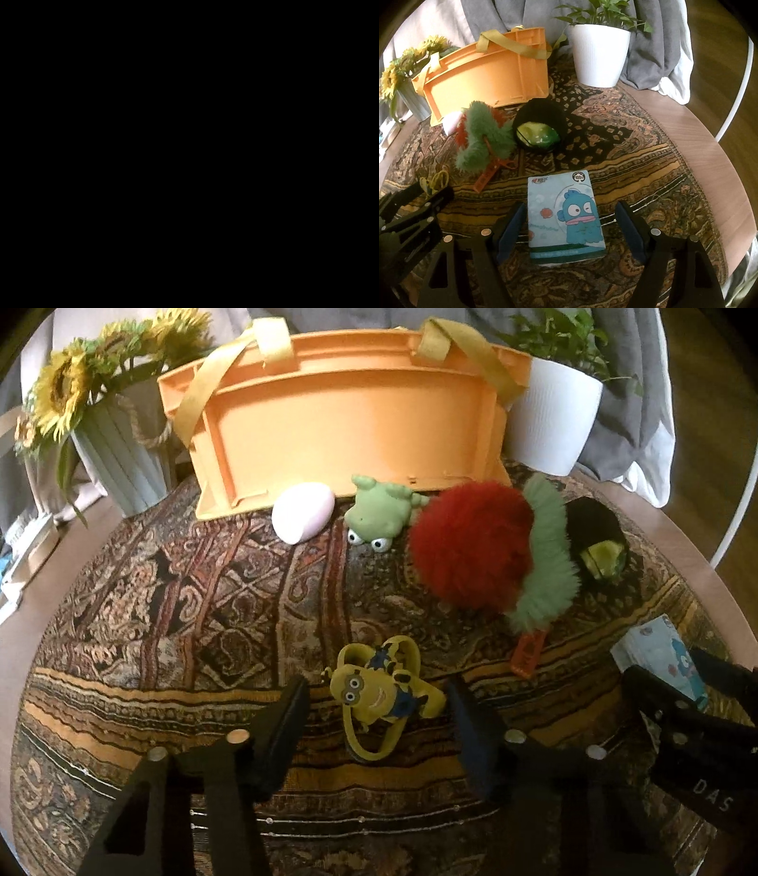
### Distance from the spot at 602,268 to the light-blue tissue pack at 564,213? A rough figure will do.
59 mm

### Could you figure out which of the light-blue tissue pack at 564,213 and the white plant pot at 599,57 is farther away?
The white plant pot

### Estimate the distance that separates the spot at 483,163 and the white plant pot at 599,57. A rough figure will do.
296 mm

